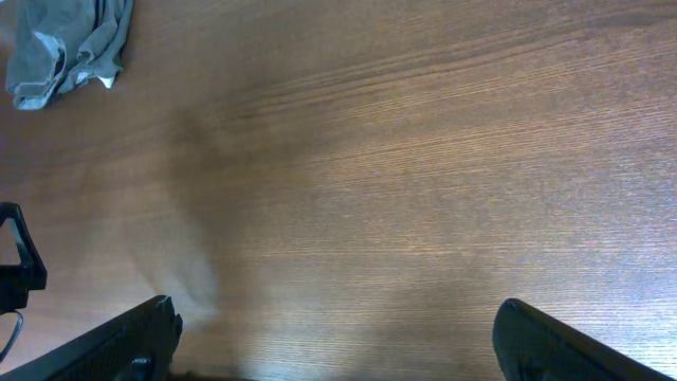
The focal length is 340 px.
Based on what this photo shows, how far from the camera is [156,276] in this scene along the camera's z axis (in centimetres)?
47.6

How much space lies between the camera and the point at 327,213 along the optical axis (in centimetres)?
38.3

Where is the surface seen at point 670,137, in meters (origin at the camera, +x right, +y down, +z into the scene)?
(0.266, -0.042, 0.271)

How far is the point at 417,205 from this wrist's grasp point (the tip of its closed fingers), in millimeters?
263

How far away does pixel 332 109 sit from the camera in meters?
0.40

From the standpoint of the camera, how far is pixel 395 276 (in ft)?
1.13

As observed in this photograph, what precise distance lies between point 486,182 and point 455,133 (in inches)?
2.21

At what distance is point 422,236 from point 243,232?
0.713 feet

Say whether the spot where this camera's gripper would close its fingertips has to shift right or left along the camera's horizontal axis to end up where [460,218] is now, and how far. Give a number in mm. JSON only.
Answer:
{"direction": "right", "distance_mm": 119}

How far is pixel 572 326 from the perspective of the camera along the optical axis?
28.1 cm

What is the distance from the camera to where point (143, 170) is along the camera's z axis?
0.51 m

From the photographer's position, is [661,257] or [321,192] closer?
[661,257]

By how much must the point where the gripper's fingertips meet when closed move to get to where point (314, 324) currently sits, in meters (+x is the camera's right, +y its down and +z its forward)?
(-0.022, 0.112, 0.278)

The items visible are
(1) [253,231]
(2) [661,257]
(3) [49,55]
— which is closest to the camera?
(2) [661,257]

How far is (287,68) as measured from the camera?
16.86 inches

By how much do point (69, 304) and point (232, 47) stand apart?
48.2 cm

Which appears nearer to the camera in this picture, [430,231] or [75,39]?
[430,231]

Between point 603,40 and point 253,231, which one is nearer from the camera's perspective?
point 603,40

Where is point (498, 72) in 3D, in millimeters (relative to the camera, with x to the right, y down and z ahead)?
(157, -112, 328)

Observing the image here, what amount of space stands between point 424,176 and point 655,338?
217 millimetres

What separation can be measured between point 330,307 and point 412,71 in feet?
0.87

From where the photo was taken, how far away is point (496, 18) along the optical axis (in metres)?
0.34

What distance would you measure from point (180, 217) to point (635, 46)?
52.6 centimetres

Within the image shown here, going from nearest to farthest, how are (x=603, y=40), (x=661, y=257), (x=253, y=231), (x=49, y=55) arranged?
(x=661, y=257), (x=603, y=40), (x=253, y=231), (x=49, y=55)

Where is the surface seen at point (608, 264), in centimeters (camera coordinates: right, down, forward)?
(22.3, 6.1, 27.6)

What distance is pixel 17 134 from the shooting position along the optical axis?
0.67m

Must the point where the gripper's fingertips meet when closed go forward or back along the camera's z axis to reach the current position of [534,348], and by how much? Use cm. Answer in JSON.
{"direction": "back", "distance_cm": 1.7}
